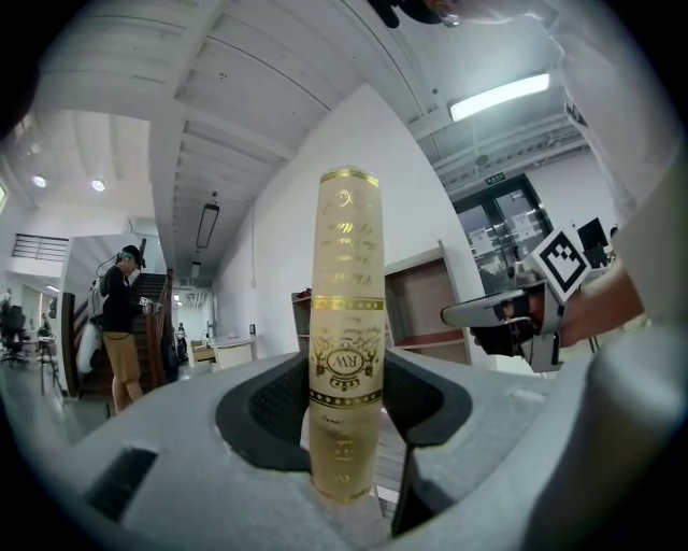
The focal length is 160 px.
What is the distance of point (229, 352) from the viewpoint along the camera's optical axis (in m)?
1.107

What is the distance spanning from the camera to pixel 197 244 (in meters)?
2.026

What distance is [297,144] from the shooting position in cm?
137.0

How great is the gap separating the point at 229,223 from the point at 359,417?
10.030 ft

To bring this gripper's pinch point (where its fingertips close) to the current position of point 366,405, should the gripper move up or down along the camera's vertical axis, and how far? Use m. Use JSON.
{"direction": "down", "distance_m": 0.020}

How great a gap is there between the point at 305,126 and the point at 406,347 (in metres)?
1.925

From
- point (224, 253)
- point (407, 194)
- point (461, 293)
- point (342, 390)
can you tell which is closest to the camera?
point (342, 390)

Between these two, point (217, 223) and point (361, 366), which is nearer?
point (361, 366)

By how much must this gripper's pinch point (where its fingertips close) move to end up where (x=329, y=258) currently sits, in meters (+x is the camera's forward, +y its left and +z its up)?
(-0.023, 0.016, 0.061)

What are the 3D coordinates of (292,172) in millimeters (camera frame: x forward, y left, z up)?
(1379, 497, 959)

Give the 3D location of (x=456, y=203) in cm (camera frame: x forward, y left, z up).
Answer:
(276.6, -225.3, 138.8)

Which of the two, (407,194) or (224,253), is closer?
(407,194)

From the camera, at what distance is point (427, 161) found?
2.062ft

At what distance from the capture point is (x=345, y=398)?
0.243ft

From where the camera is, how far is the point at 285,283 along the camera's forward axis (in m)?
1.302

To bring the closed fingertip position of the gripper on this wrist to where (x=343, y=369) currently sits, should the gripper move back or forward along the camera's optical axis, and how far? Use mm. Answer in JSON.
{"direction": "back", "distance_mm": 34}

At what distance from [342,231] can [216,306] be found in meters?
4.793

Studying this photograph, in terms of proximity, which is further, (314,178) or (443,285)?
(314,178)

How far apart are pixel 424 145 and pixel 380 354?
2.509m

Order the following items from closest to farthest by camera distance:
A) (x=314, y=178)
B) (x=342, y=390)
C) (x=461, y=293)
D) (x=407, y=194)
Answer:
(x=342, y=390) < (x=461, y=293) < (x=407, y=194) < (x=314, y=178)

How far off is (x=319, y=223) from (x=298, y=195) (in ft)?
4.562

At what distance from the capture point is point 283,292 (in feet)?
4.332

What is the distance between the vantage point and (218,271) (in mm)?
3353

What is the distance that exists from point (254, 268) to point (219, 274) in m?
2.358

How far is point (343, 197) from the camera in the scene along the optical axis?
91mm

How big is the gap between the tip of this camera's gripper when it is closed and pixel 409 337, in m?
0.637

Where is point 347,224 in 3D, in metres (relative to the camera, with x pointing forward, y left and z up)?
(0.088, -0.002, 0.027)
